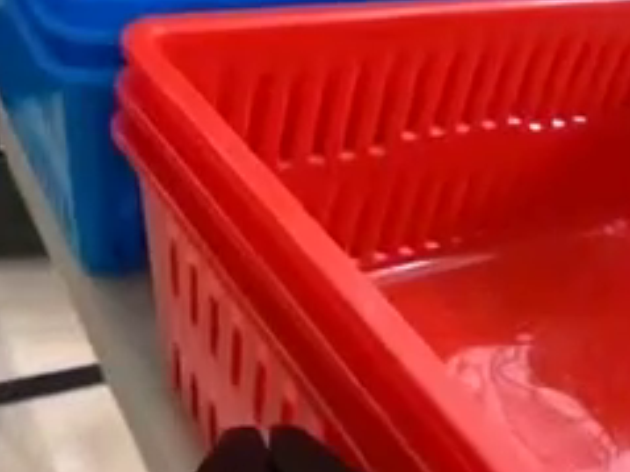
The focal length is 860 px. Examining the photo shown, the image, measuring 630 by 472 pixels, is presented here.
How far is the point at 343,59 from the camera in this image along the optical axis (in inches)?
7.38

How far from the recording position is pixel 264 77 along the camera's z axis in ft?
0.589

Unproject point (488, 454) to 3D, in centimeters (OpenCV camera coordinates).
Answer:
(1.8, 2.3, 9.3)

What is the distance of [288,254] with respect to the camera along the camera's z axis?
11.9cm

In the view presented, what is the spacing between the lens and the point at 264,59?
0.178 m

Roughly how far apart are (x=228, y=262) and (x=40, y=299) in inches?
11.52

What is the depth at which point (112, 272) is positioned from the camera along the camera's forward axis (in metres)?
0.202

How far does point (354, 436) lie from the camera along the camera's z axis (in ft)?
0.356

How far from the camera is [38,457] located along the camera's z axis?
1.059 feet

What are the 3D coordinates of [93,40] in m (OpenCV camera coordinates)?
(-0.046, -0.040, 0.174)

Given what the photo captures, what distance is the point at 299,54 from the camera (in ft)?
0.594

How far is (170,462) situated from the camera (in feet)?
0.538

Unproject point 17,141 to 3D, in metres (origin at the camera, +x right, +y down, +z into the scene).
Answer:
(-0.083, -0.027, 0.233)
